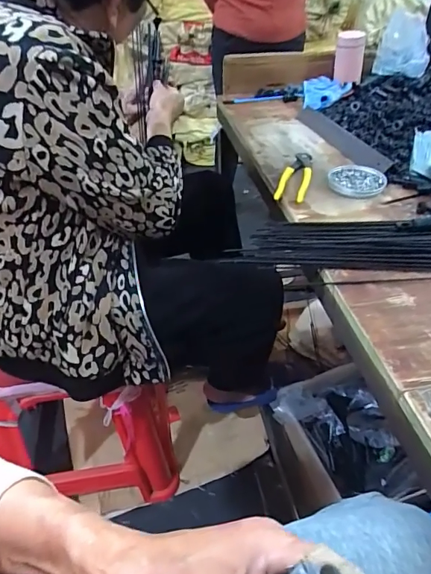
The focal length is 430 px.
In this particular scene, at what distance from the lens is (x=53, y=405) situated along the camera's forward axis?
1219 mm

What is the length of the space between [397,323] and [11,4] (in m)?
0.56

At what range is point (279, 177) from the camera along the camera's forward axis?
71.0 cm

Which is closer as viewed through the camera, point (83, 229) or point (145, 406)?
point (83, 229)

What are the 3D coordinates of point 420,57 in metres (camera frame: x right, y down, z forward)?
(0.470, -0.525, 0.974)

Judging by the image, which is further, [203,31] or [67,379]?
[203,31]

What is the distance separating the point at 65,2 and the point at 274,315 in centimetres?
52.5

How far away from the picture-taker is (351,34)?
95.3 centimetres

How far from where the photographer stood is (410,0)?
1735 millimetres

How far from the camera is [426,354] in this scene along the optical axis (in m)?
0.42

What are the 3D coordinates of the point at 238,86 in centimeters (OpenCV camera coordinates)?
(5.6, -48.2, 102.2)

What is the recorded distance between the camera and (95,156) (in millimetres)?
557

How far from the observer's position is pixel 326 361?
1320 millimetres

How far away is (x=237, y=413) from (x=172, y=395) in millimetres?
203

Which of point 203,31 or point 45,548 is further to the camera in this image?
point 203,31

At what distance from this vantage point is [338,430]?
94.2 centimetres

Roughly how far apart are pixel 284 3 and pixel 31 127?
1163 mm

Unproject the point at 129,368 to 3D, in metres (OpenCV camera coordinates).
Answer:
(-0.146, 0.138, 0.722)

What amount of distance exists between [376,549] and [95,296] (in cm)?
49.6

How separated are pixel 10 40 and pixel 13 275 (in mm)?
303

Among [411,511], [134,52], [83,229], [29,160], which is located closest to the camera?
[411,511]

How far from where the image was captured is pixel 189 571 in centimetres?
19.7

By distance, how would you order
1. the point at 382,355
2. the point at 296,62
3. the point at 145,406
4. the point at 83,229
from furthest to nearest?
the point at 145,406 → the point at 296,62 → the point at 83,229 → the point at 382,355
